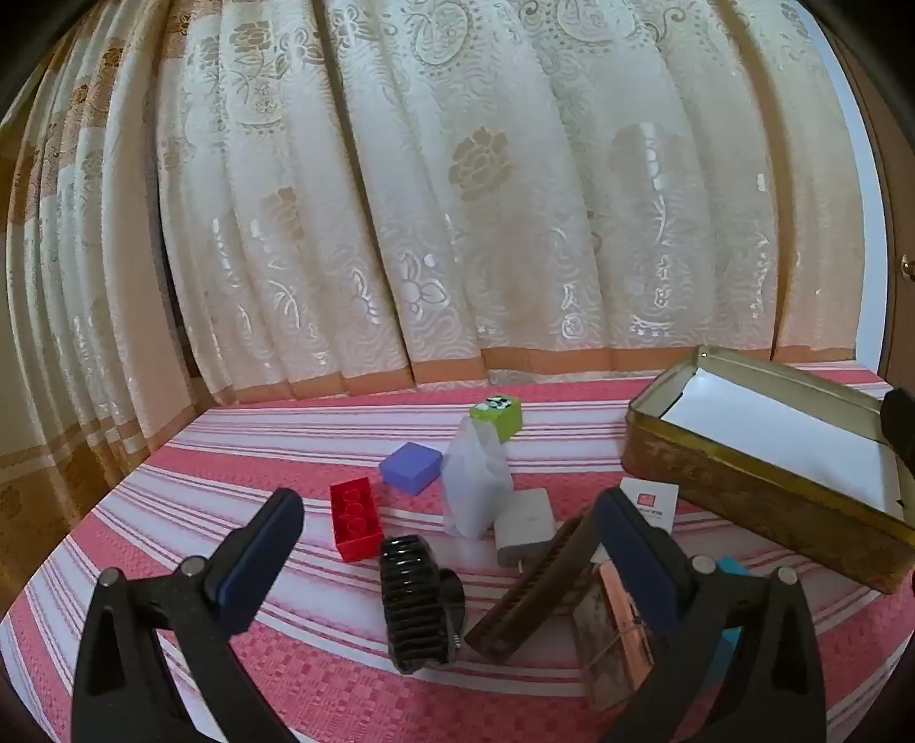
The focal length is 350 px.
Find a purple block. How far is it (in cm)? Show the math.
Pixel: (410, 466)
Opposite edges: (389, 486), (435, 449)
Size in pixels = √((435 - 389)² + (486 - 449)²) = 59 px
Real size ≈ 4.8 cm
Distance = focal length · real size / size in pixels = 350 · 4.8 / 59 = 28.5 cm
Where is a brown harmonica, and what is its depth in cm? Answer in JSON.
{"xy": [528, 589], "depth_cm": 14.8}
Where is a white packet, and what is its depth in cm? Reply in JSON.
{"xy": [474, 483], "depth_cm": 20.0}
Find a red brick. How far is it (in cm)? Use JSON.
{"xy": [354, 518], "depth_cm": 21.8}
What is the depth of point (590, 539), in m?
0.161
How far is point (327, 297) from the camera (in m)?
0.404
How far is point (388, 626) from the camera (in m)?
0.127
